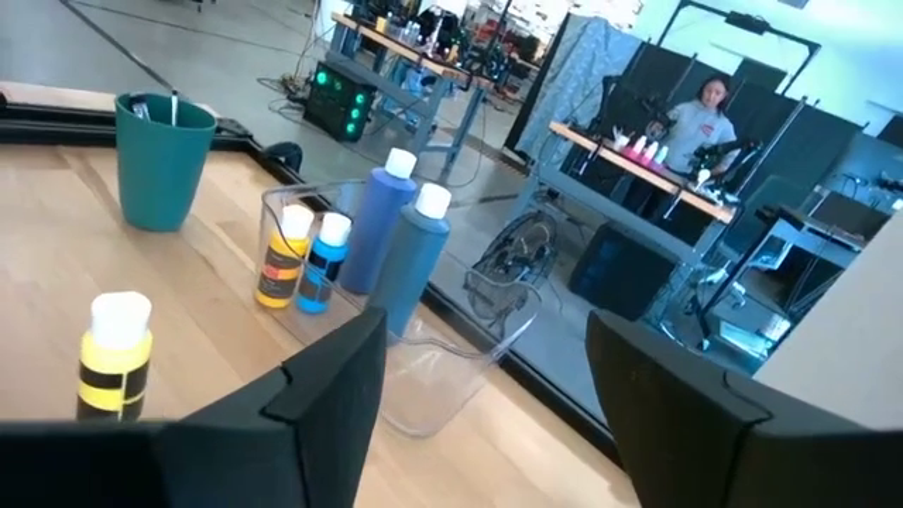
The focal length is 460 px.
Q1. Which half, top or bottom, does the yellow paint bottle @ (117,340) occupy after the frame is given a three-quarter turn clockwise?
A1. Bottom

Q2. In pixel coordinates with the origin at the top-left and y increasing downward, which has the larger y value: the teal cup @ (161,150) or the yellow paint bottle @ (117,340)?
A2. The yellow paint bottle

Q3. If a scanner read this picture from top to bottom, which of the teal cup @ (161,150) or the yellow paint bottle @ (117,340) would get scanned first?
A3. The teal cup

